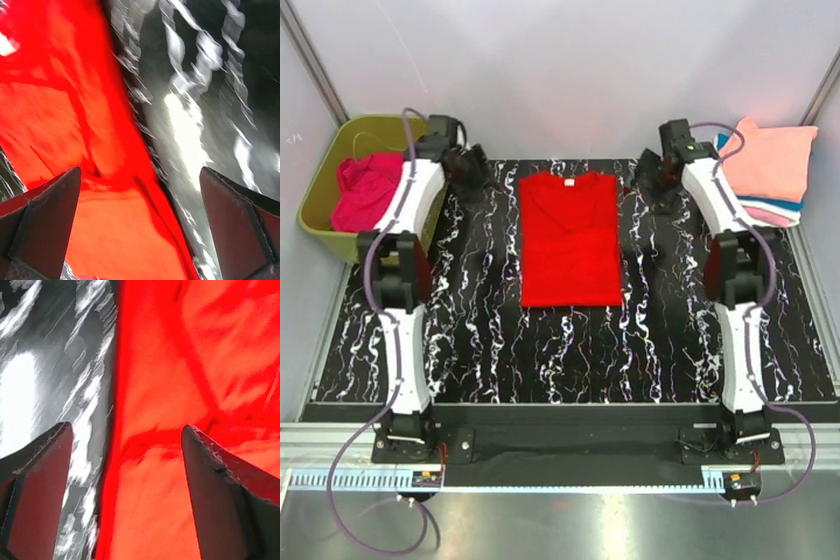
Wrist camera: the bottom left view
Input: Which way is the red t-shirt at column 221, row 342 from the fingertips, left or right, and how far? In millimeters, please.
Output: Right: 83 millimeters
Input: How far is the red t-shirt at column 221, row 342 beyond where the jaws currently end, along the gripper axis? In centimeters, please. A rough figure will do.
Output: ~14 centimeters
